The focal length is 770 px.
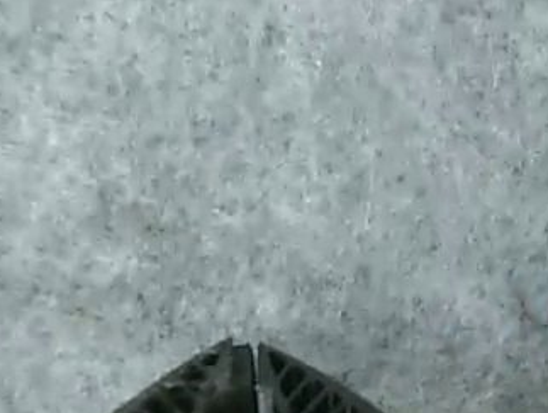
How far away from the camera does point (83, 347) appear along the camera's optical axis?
0.135 m

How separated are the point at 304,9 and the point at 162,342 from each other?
0.067m

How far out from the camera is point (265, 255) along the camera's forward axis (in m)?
0.141

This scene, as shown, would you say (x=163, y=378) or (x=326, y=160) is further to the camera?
(x=326, y=160)

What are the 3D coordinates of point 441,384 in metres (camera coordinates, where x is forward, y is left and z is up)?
(0.142, -0.032, -0.033)

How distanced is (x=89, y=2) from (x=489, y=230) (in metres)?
0.085

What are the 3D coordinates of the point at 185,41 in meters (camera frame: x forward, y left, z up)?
(0.143, 0.016, 0.030)

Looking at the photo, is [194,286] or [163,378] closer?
[163,378]

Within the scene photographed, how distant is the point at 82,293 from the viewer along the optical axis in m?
0.136

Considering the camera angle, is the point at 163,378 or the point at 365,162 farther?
the point at 365,162

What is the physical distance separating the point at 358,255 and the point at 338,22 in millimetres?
44

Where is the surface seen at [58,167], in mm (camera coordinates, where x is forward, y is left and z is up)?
(137, 38, 7)

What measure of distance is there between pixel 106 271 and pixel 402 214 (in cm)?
5.5

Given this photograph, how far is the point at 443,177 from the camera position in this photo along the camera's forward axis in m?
0.147

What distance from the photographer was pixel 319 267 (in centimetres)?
14.1

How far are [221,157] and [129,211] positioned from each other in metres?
0.019

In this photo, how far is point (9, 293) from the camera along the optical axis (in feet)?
0.440

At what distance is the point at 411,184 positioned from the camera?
0.146m

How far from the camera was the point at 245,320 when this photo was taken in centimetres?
13.9

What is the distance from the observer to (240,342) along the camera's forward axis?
5.44 inches

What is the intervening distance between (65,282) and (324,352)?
1.89 inches
